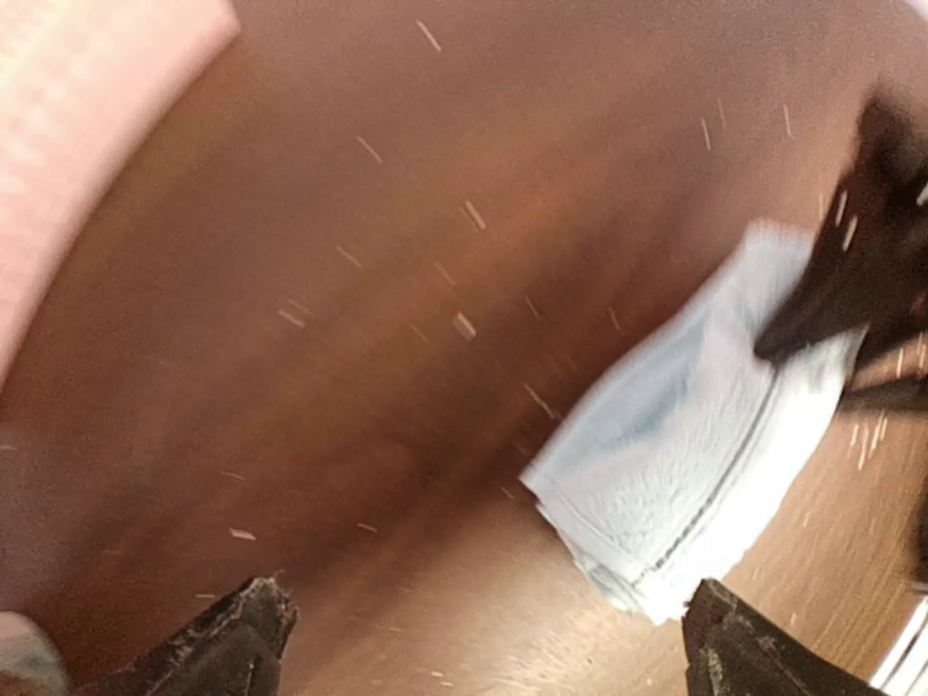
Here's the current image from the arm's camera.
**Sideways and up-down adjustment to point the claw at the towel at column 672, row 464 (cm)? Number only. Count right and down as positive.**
(5.8, -0.2)

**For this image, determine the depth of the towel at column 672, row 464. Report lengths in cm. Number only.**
13.7

